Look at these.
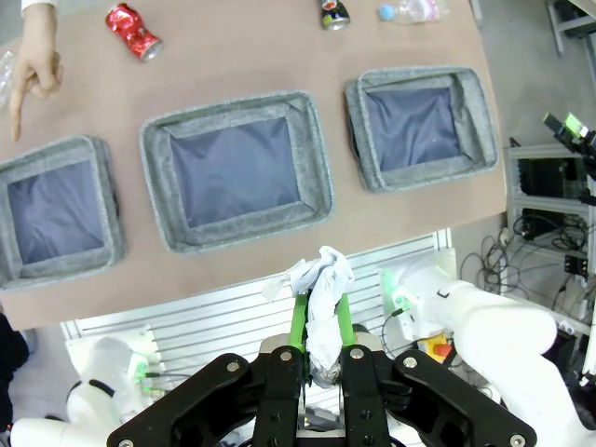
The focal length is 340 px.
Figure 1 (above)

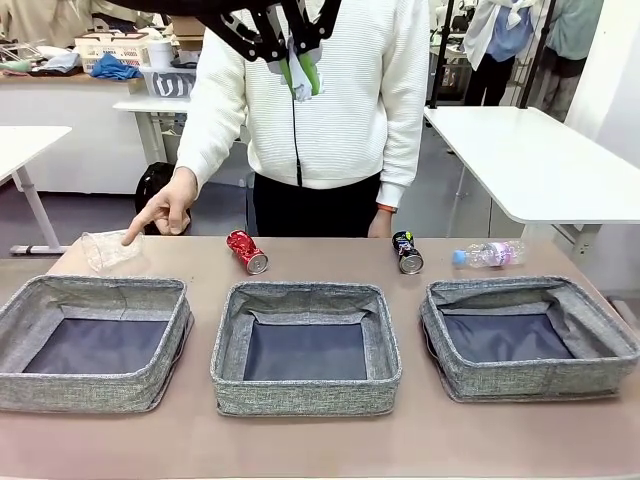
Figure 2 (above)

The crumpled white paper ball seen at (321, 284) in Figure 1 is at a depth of 13.8 cm.
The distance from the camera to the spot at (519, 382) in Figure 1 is 44.4 cm.
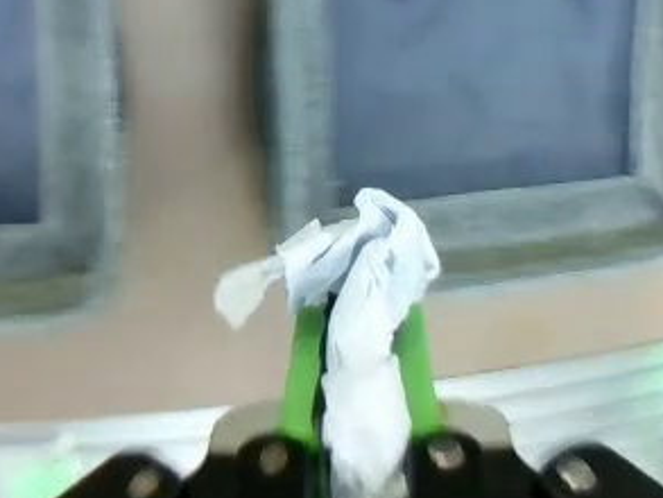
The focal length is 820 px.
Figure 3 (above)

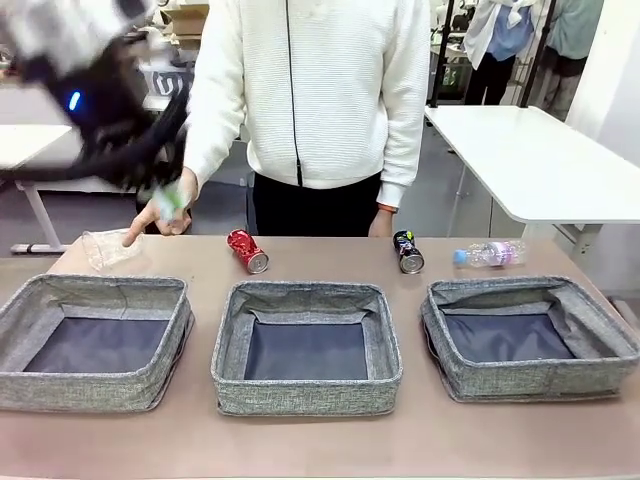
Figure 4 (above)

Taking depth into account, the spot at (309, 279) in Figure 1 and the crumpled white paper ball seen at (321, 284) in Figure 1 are 0.7 cm apart.
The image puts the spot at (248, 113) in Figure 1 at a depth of 56.4 cm.
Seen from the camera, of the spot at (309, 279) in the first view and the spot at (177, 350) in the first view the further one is the spot at (177, 350) in the first view.
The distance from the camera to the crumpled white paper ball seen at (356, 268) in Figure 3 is 14.4 cm.
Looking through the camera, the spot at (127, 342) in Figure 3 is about 47.3 cm away.
